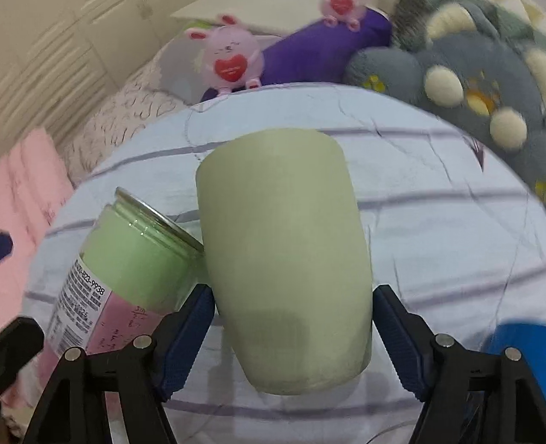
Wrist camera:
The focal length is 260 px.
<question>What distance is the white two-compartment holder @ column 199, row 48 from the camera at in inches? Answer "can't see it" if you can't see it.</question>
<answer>can't see it</answer>
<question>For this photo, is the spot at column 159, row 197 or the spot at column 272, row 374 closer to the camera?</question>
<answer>spot at column 272, row 374</answer>
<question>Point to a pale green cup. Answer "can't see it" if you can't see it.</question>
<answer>column 285, row 258</answer>
